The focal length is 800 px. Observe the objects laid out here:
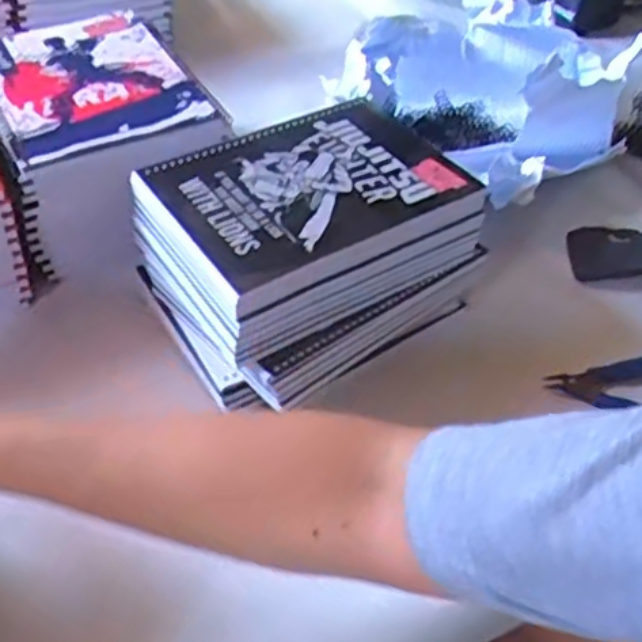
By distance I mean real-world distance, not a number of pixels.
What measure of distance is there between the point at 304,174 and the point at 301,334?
0.392 ft

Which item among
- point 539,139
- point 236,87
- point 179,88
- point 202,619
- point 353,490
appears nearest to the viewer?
point 353,490

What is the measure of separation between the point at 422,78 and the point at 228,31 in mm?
300

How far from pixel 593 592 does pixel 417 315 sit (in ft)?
0.987

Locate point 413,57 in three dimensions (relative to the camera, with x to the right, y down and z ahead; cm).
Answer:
(8.7, -24.9, 74.9)

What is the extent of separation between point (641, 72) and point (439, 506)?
1.909ft

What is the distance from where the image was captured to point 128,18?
26.63 inches

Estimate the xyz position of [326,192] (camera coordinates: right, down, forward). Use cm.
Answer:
(0.4, -8.7, 53.8)

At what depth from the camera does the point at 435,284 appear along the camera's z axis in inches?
22.21

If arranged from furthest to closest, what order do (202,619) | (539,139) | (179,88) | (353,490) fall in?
1. (539,139)
2. (179,88)
3. (202,619)
4. (353,490)

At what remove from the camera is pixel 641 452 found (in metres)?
0.263

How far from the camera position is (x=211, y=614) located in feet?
1.526

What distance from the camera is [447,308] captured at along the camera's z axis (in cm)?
59.4

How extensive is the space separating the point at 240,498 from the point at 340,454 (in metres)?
0.049

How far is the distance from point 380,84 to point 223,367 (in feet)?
1.025

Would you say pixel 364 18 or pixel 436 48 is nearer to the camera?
pixel 436 48

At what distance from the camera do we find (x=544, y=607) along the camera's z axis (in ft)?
0.981

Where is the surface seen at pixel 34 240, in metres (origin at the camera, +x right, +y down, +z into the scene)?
(-0.209, -0.059, 0.583)

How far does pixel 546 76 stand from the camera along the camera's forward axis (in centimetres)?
63.4

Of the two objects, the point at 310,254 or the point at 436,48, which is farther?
the point at 436,48

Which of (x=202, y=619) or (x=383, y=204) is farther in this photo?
(x=383, y=204)

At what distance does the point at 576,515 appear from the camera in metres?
0.271

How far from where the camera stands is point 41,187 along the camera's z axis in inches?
21.91
